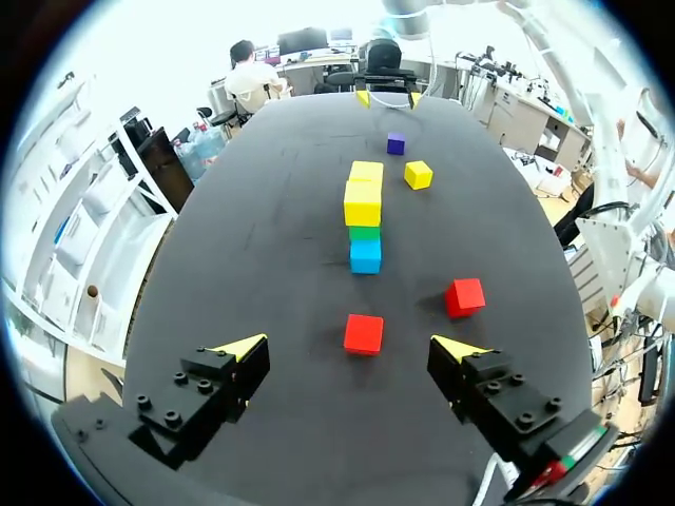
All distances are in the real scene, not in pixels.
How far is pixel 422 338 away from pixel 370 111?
0.550 metres

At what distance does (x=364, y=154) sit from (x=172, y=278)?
0.379 metres

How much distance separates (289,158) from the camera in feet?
1.239

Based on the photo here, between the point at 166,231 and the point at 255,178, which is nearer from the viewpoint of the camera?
the point at 255,178

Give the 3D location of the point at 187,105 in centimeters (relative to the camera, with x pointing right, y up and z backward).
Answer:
(-168.5, 159.9, -144.2)

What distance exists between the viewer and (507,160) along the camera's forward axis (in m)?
0.373

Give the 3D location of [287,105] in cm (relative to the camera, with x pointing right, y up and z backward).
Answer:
(-19.1, 48.1, -56.2)

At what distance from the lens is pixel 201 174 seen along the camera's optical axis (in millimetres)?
1634

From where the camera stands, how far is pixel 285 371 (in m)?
0.188

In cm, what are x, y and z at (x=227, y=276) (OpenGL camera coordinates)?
(-15.0, -2.3, -24.7)

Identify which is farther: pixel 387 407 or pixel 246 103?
pixel 246 103

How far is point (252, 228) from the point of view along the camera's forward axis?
0.288 meters

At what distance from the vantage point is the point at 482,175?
1.108 ft

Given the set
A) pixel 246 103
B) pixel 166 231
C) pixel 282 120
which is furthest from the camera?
pixel 246 103

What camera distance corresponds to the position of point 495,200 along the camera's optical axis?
0.302 metres

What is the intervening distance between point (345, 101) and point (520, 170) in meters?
1.646

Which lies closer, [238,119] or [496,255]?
[496,255]

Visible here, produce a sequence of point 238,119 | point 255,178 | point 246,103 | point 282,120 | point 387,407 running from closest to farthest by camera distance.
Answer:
1. point 387,407
2. point 255,178
3. point 282,120
4. point 246,103
5. point 238,119

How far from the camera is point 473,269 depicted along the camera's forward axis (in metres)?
0.238

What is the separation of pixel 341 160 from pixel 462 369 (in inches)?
14.44

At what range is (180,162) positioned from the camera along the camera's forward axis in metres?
1.335

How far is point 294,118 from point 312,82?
2.386 m

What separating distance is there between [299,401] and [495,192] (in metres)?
0.415
